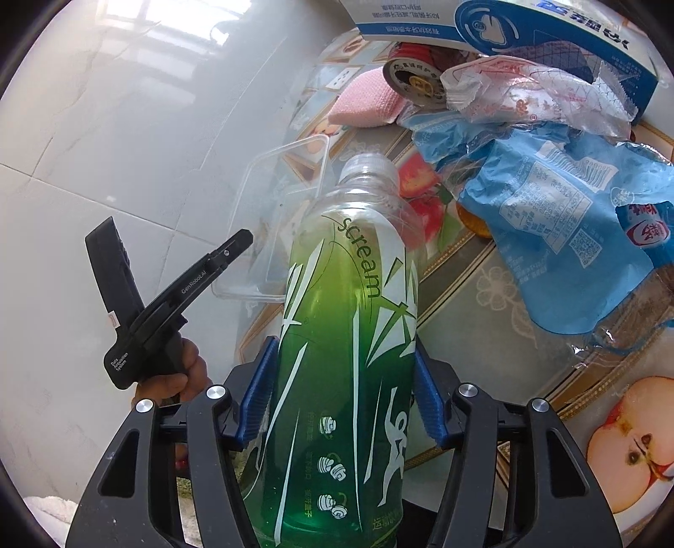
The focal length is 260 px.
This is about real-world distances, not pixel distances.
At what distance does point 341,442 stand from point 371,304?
5.1cm

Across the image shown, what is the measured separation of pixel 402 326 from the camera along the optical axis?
0.321 ft

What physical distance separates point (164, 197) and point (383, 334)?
0.385 meters

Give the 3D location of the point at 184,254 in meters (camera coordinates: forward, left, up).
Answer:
(0.338, 0.243, 0.034)

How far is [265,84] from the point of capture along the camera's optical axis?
416mm

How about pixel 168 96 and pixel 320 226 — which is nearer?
pixel 320 226

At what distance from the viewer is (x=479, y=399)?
7.1 cm

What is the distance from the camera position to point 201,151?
34.5 centimetres

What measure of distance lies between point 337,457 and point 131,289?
163 mm

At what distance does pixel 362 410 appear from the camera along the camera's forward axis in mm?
80

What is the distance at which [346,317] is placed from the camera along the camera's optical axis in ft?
0.299

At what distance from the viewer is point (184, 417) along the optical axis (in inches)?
2.50

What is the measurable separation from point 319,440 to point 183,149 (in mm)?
439

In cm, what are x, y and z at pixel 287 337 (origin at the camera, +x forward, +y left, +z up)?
(9.3, 2.2, -2.3)

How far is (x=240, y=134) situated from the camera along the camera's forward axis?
391 millimetres

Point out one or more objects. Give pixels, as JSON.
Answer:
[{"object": "crumpled blue plastic bag", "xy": [560, 235]}]

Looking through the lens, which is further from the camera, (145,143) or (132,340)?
(145,143)

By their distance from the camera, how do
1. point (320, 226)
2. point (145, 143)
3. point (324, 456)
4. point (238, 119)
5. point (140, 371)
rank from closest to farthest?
point (324, 456), point (320, 226), point (140, 371), point (145, 143), point (238, 119)
